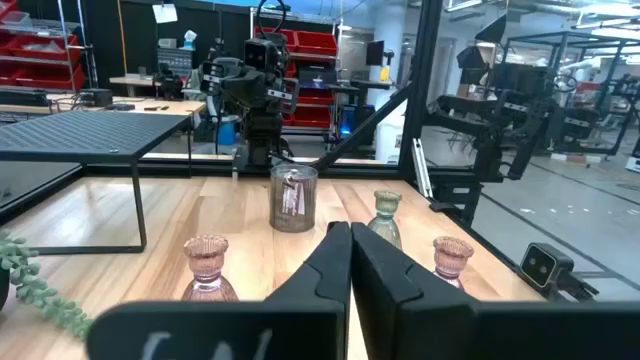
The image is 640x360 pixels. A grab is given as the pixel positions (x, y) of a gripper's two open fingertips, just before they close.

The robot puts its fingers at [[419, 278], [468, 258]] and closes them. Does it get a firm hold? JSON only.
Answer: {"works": true}

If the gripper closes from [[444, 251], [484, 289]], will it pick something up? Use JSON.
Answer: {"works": true}

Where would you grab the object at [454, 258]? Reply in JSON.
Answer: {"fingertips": [[420, 267], [475, 271]]}

